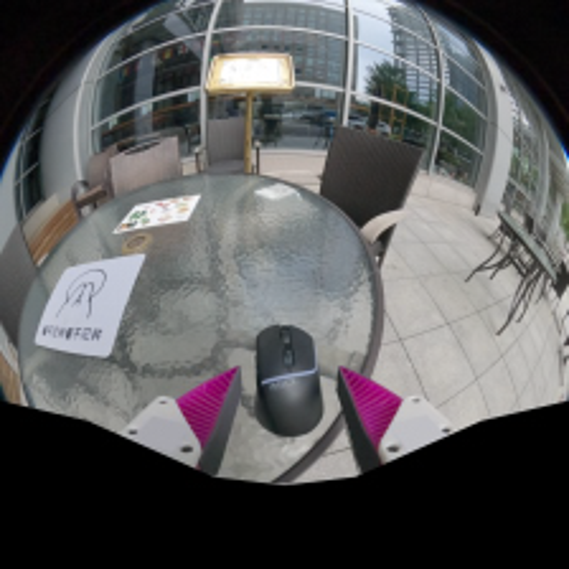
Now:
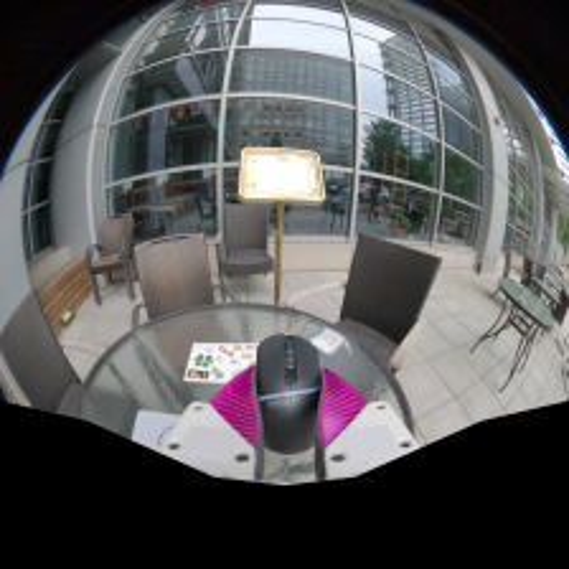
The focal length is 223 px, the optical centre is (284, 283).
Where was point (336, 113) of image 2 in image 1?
[328, 44]
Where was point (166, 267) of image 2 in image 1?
[139, 172]
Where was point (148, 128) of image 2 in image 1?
[135, 73]
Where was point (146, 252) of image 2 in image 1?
[120, 161]
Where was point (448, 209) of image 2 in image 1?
[447, 144]
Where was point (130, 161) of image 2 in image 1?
[117, 104]
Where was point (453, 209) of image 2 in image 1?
[452, 145]
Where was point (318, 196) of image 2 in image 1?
[288, 85]
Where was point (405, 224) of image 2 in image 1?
hidden
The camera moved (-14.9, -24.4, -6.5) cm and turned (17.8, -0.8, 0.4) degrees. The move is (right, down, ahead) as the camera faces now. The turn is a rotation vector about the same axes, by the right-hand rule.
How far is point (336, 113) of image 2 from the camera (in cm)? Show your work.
In image 1: (328, 44)
Lens distortion: too large to triangulate
Depth by eye ≈ 224.3 cm
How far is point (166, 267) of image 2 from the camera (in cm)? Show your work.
In image 1: (139, 172)
Lens distortion: too large to triangulate
Depth by eye ≈ 127.9 cm
